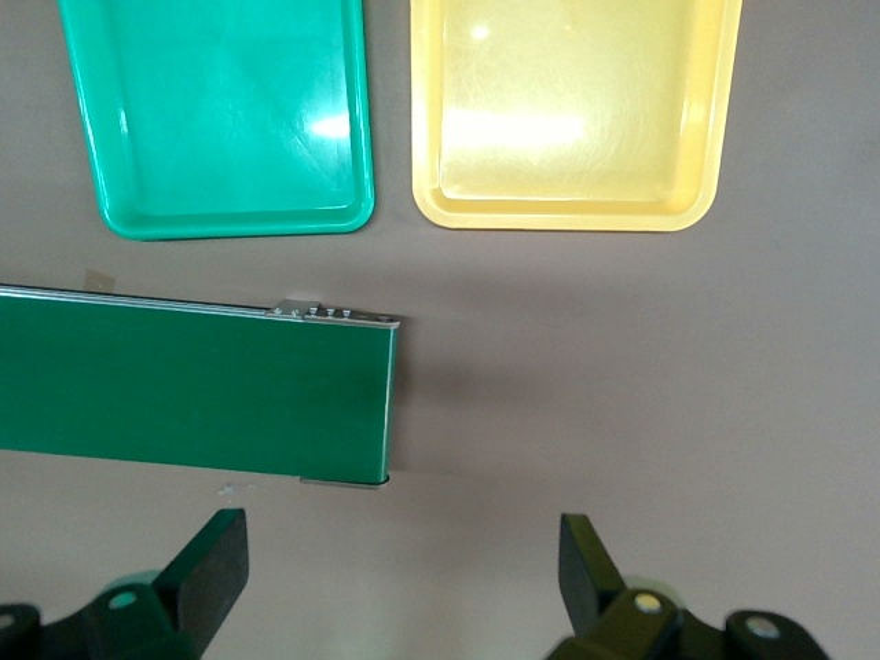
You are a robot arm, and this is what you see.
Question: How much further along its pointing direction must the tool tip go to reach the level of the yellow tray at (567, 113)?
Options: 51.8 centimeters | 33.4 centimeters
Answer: 33.4 centimeters

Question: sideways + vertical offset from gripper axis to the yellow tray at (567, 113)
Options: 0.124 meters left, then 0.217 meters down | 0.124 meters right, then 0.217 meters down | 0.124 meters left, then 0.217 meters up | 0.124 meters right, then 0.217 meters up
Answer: 0.124 meters right, then 0.217 meters up

